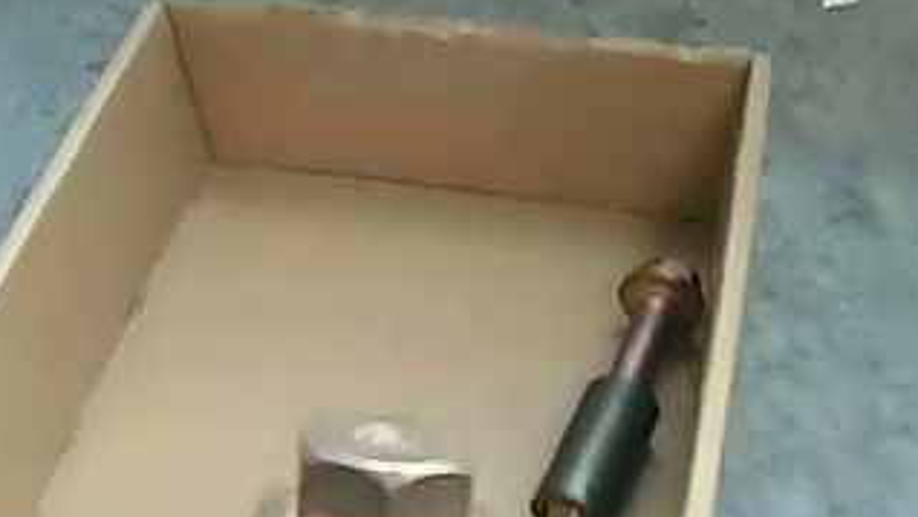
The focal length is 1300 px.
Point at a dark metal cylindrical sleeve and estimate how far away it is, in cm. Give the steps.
Pixel: (604, 446)
Edges: (561, 442), (635, 475)
Size in pixels = sqrt((635 - 561)**2 + (475 - 442)**2) = 81 px
Real size ~ 1.7 cm
Distance from the camera = focal length * real size / size in pixels = 1300 * 1.7 / 81 = 27.3 cm
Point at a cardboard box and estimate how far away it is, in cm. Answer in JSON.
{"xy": [301, 209], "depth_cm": 34.7}
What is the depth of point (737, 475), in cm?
29.1
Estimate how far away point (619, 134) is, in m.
0.320
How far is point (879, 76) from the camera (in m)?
0.367
